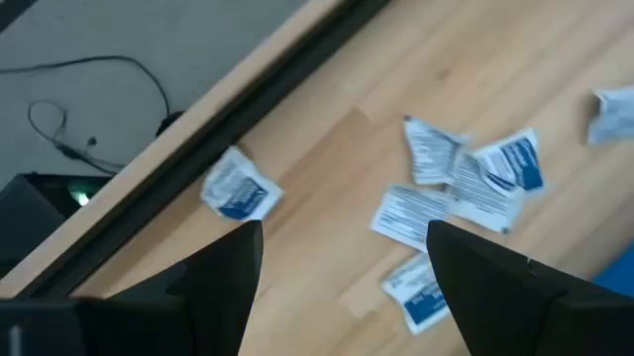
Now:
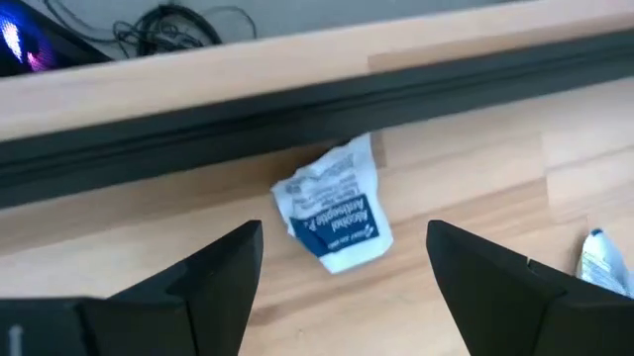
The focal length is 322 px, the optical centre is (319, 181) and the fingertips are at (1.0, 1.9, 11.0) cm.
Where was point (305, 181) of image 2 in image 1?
[212, 186]
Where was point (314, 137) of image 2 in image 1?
[208, 162]
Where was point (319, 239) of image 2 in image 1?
[238, 210]
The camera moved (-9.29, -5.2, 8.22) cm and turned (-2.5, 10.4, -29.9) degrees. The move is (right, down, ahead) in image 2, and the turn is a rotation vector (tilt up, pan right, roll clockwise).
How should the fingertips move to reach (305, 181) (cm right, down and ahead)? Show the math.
Match in image 1: (212, 186)
Lens distortion: small
Without the rotation = (212, 186) rotated by (2.5, -10.4, 29.9) degrees = (161, 98)
Shift in x = 161 - 305 = -144 px
Pixels from centre = 161 - 319 = -158 px
Depth = (focal length * move right - pixels from centre * move ahead) / shift = (322 * (-9.29) - (-158) * 8.22) / (-144) = (-2991.38 - (-1298.76)) / (-144) = -1692.62 / (-144) = 11.8 cm
Right of the camera = (x - centre x) * depth / focal length = (305 - 319) * 11.8 / 322 = -0.5 cm
Down from the camera = (y - centre y) * depth / focal length = (181 - 181) * 11.8 / 322 = 0.0 cm
From the fingertips = (right, down, depth) - fingertips = (-0.5, 0.0, 11.8) - (1.0, 1.9, 11.0) = (-1.5, -1.9, 0.8) cm
Between the fingers? maybe
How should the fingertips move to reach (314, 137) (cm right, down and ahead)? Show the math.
Match in image 1: (208, 162)
Lens distortion: small
Without the rotation = (208, 162) rotated by (2.5, -10.4, 29.9) degrees = (170, 73)
Shift in x = 170 - 314 = -144 px
Pixels from centre = 170 - 319 = -149 px
Depth = (focal length * move right - pixels from centre * move ahead) / shift = (322 * (-9.29) - (-149) * 8.22) / (-144) = (-2991.38 - (-1224.78)) / (-144) = -1766.6 / (-144) = 12.3 cm
Right of the camera = (x - centre x) * depth / focal length = (314 - 319) * 12.3 / 322 = -0.2 cm
Down from the camera = (y - centre y) * depth / focal length = (137 - 181) * 12.3 / 322 = -1.7 cm
From the fingertips = (right, down, depth) - fingertips = (-0.2, -1.7, 12.3) - (1.0, 1.9, 11.0) = (-1.2, -3.6, 1.3) cm
Between the fingers? no
